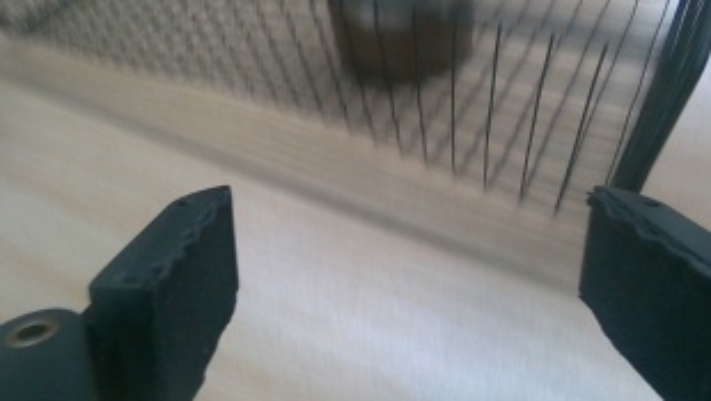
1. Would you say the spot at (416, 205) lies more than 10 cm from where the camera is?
yes
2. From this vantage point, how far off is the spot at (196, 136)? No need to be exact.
24 cm
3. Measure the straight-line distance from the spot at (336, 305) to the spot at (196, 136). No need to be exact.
12 cm
